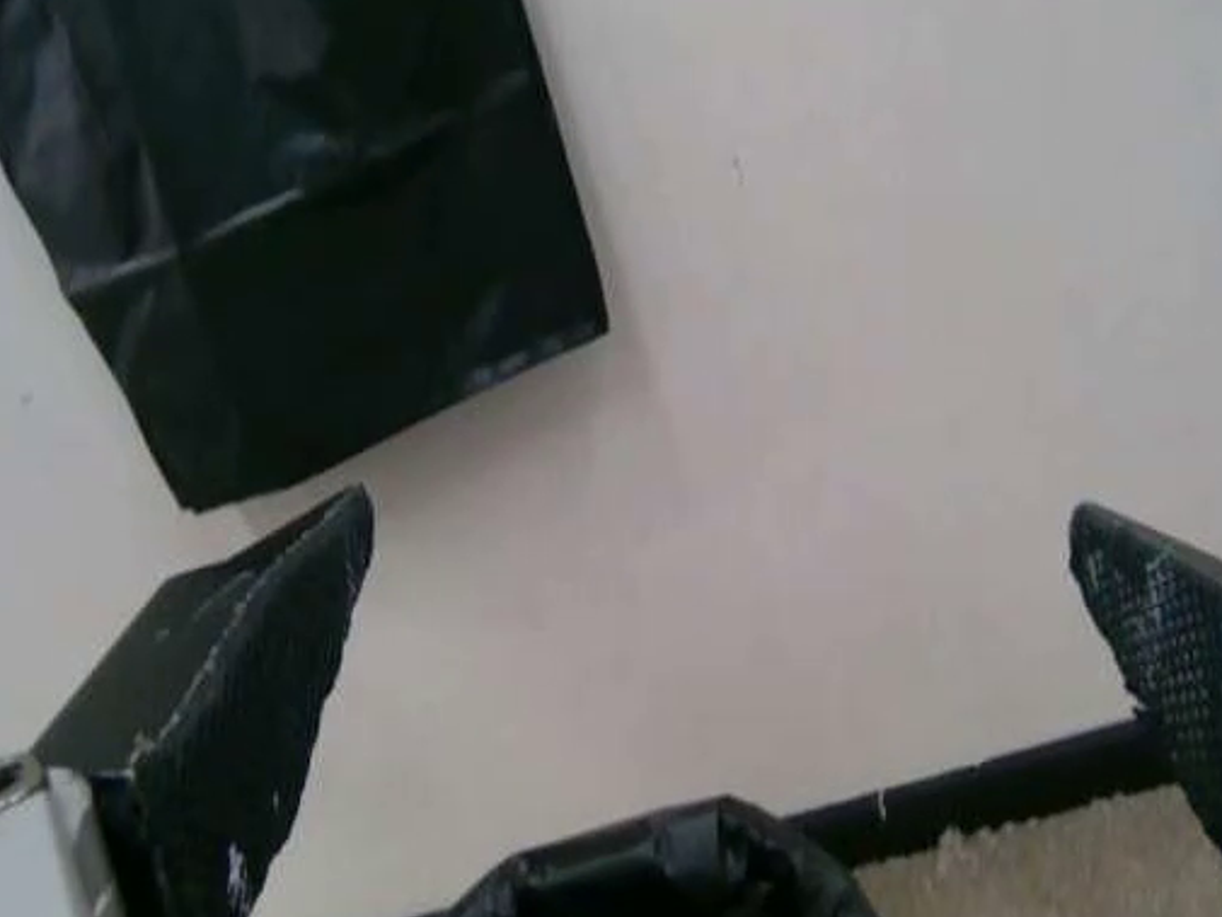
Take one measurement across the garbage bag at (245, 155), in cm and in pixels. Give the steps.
Actual size ≈ 29.9 cm
Edges: (34, 222), (537, 63)
Apparent size = √((537 − 34)² + (222 − 63)²) = 528 px
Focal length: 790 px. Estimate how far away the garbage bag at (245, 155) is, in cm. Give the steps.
Distance = focal length × actual size / apparent size = 790 × 29.9 / 528 = 44.7 cm
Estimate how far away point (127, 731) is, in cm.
7.1
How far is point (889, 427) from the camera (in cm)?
51.7
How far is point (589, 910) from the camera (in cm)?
34.0
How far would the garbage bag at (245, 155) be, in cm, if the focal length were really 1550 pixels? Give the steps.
Distance = focal length × actual size / apparent size = 1550 × 29.9 / 528 = 87.8 cm
